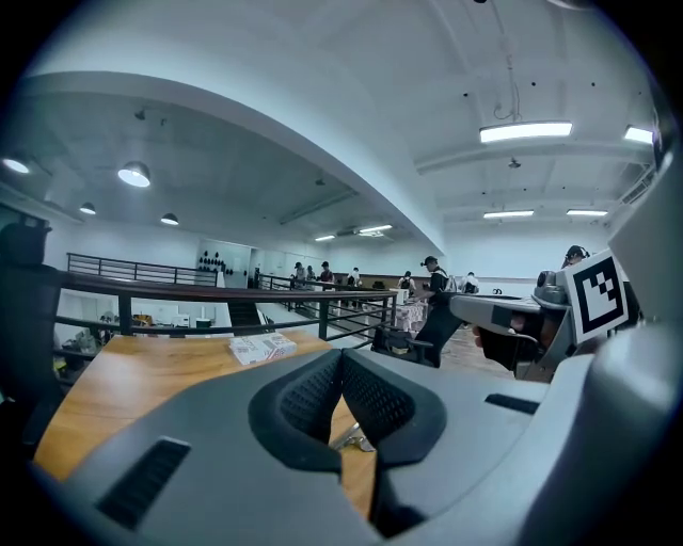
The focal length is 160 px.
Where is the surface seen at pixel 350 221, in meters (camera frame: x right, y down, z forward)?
(0.337, -2.131, 6.658)

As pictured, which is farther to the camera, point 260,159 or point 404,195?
point 260,159

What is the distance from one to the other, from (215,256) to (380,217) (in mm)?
6852

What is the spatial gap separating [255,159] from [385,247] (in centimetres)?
554.6

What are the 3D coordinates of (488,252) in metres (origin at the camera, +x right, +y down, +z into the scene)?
(5.256, -0.698, 4.663)

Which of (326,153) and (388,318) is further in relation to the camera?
(388,318)

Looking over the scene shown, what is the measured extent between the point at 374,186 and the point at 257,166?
11.769 feet

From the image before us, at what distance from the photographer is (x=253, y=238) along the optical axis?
6160 mm

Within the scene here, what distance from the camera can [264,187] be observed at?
4.545m

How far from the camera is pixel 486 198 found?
12.326 ft

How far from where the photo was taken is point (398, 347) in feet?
5.321

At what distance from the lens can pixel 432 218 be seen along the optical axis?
4.057 metres

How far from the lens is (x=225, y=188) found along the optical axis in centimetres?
443.4

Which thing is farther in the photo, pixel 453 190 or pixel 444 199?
pixel 444 199

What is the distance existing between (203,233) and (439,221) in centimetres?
836.4

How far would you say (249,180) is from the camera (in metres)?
4.177

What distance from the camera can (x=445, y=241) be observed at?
18.576ft
